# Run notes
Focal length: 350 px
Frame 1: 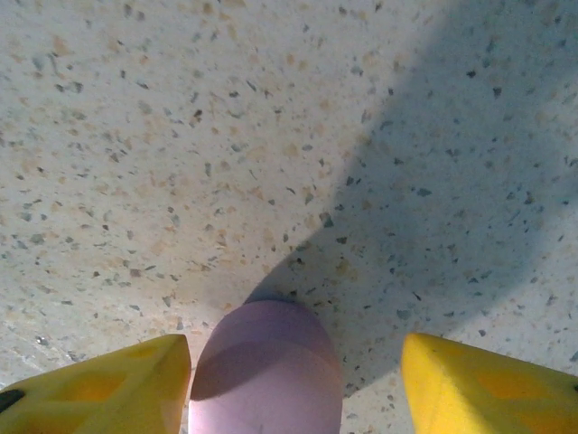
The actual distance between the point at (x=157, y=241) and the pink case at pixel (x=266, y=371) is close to 5 centimeters.
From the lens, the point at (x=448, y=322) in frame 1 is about 11 centimeters away.
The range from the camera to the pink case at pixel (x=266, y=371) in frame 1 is 8 centimeters.
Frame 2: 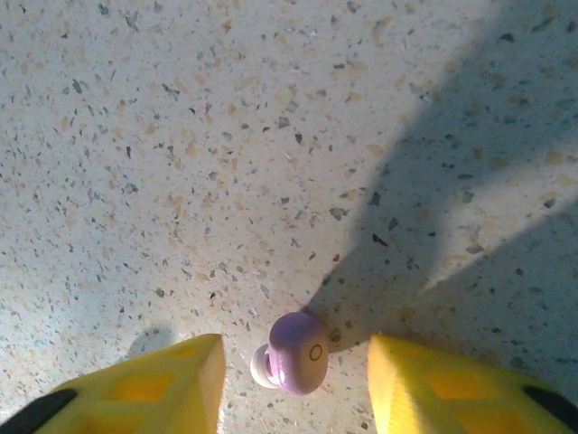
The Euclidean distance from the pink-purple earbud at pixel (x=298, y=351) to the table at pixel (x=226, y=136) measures 6 centimeters.
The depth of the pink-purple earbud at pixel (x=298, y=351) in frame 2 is 9 centimeters.
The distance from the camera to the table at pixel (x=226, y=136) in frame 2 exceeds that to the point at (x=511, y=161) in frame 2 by 3 centimeters.
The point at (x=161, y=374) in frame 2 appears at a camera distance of 7 centimeters.
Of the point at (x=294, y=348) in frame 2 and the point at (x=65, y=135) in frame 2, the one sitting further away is the point at (x=65, y=135) in frame 2.
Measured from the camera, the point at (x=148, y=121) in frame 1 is 9 centimeters away.
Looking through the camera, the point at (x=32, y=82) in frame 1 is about 9 centimeters away.
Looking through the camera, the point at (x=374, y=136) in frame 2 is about 8 centimeters away.
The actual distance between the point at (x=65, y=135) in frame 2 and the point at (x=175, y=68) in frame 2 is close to 5 centimeters.
